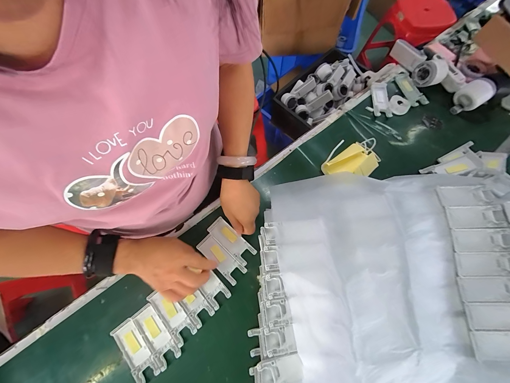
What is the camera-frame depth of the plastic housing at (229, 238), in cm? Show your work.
Edge pixels: (208, 227), (246, 263)
Physical span parallel to the image plane ≈ 10.8 cm
Span in the image = √((246 − 208)² + (263 − 227)²) = 52 px
Focal length ≈ 220 px
Depth = focal length × physical span / span in the image = 220 × 10.8 / 52 = 45.7 cm
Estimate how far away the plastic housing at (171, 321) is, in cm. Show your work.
Edge pixels: (150, 294), (183, 343)
Physical span parallel to the image plane ≈ 11.0 cm
Span in the image = √((183 − 150)² + (343 − 294)²) = 59 px
Depth = focal length × physical span / span in the image = 220 × 11.0 / 59 = 41.0 cm
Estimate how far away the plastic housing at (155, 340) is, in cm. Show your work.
Edge pixels: (132, 316), (166, 368)
Physical span parallel to the image plane ≈ 11.1 cm
Span in the image = √((166 − 132)² + (368 − 316)²) = 62 px
Depth = focal length × physical span / span in the image = 220 × 11.1 / 62 = 39.4 cm
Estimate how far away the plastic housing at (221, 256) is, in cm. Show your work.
Edge pixels: (197, 245), (236, 283)
Physical span parallel to the image plane ≈ 10.9 cm
Span in the image = √((236 − 197)² + (283 − 245)²) = 54 px
Depth = focal length × physical span / span in the image = 220 × 10.9 / 54 = 44.4 cm
